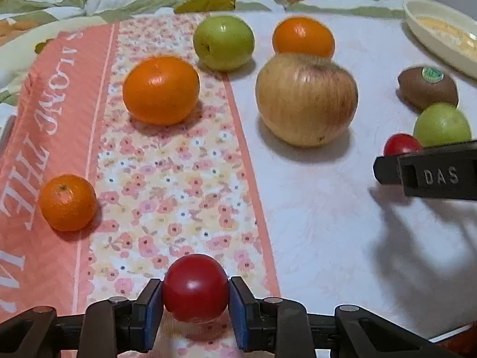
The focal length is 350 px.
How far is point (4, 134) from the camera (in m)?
0.21
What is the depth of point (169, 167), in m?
0.24
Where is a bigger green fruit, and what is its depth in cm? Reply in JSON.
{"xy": [441, 124], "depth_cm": 20.2}
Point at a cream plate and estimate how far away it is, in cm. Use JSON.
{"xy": [443, 45], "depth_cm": 29.6}
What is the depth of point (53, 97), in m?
0.29
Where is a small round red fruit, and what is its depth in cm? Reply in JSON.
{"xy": [196, 284], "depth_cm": 14.1}
